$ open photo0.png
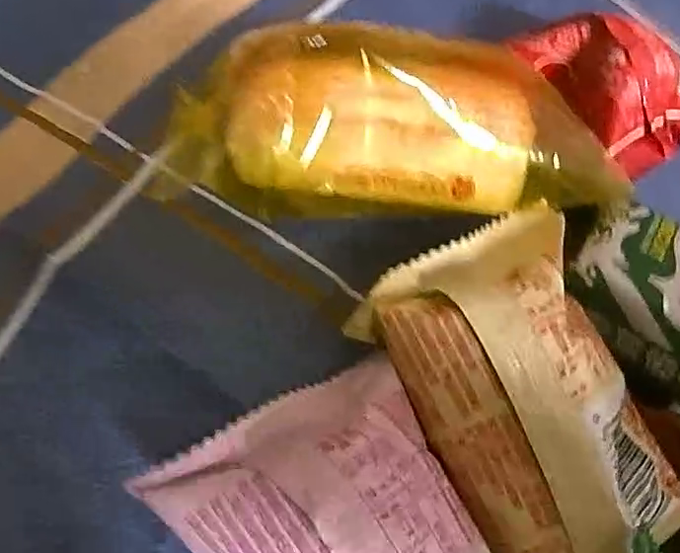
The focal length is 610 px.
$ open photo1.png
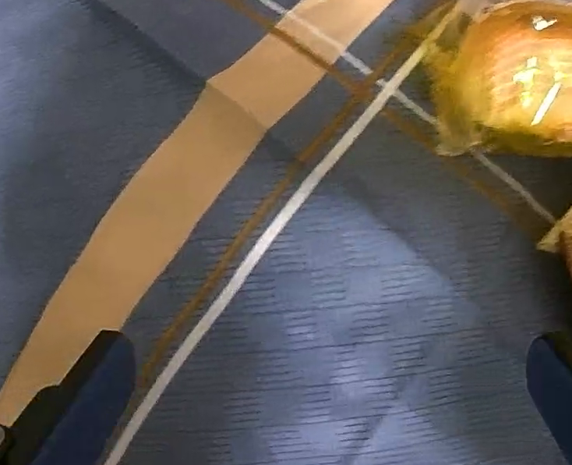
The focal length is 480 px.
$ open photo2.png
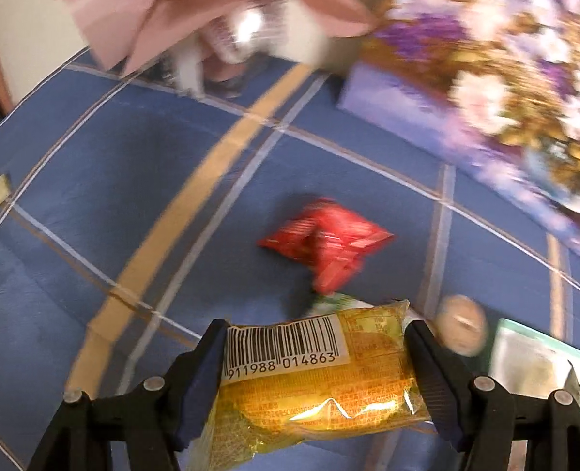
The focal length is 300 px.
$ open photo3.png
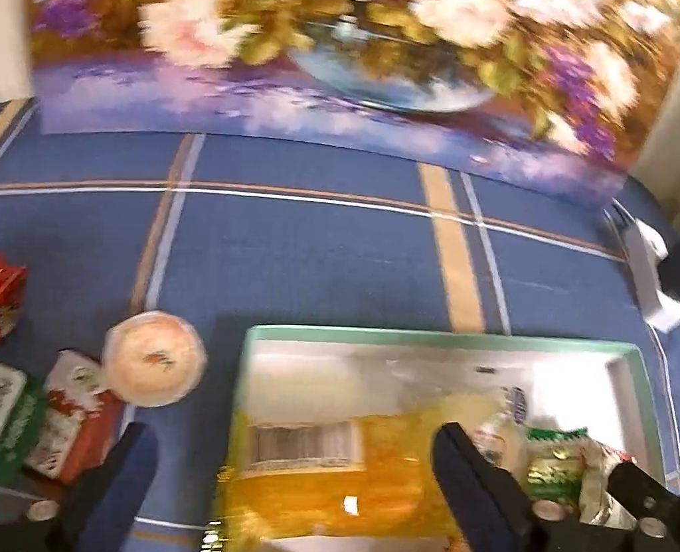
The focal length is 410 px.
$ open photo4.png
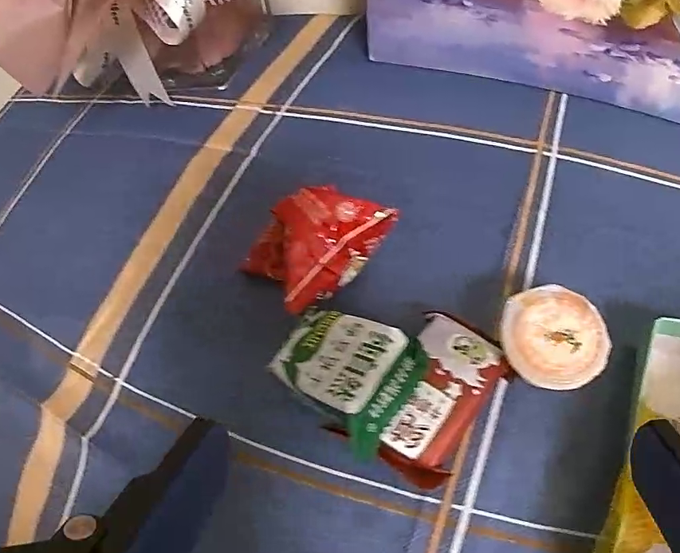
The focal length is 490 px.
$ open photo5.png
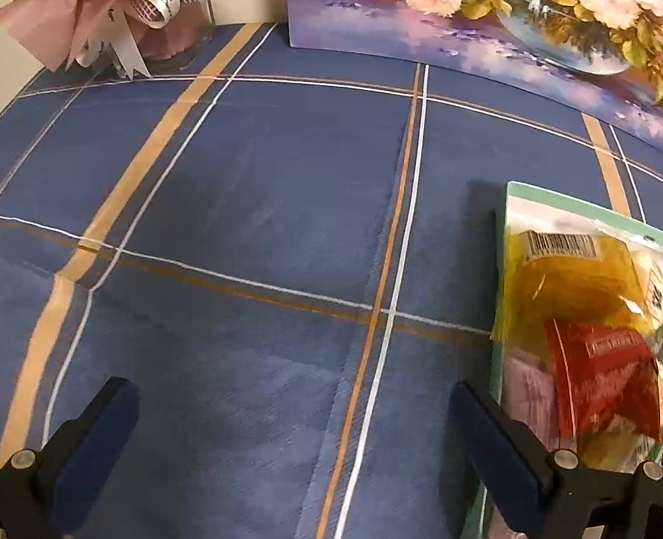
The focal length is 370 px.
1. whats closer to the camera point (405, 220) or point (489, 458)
point (489, 458)
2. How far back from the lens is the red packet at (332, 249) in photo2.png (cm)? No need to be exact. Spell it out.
twenty centimetres
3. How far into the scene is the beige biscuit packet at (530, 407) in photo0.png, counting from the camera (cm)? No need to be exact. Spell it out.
twelve centimetres
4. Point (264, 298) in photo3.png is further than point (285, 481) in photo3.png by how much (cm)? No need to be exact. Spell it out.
eleven centimetres
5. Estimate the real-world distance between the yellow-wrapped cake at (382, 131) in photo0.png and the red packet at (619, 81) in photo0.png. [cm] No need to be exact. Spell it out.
eight centimetres
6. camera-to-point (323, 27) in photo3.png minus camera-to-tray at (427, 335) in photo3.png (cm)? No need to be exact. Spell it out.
five centimetres
